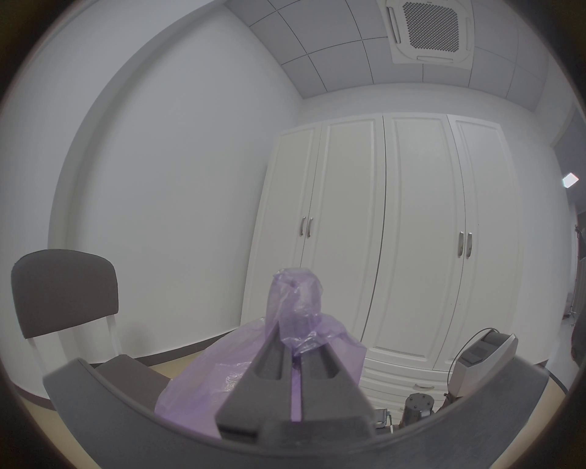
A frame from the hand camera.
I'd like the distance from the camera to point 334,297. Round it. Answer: 75 cm
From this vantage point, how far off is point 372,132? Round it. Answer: 75 cm
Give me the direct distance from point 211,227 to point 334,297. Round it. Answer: 88 cm
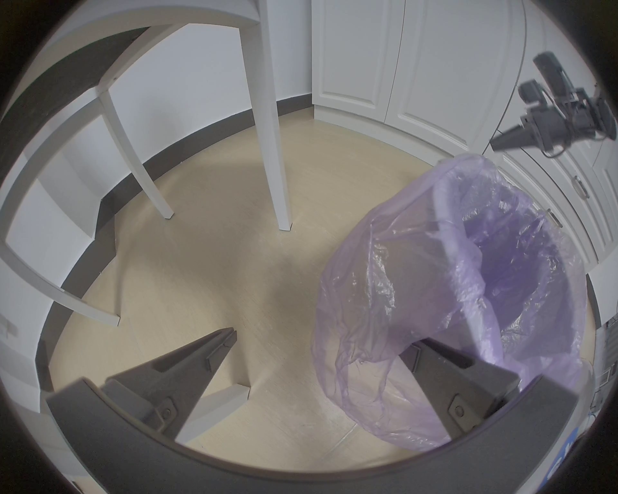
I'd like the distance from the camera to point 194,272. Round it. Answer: 32 cm
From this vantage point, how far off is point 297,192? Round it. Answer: 44 cm
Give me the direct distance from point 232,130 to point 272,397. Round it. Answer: 100 cm
